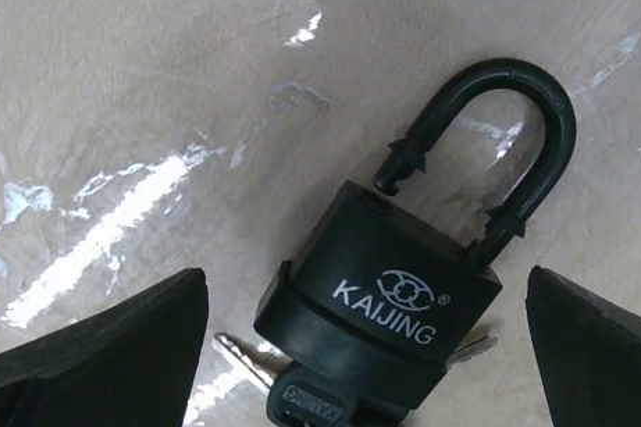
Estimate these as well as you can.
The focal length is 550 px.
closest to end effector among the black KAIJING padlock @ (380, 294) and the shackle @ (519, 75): the black KAIJING padlock
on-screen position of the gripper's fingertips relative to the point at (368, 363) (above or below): above
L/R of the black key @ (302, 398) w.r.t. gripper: left
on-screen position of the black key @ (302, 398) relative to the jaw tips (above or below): below
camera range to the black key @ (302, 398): 16.9 cm
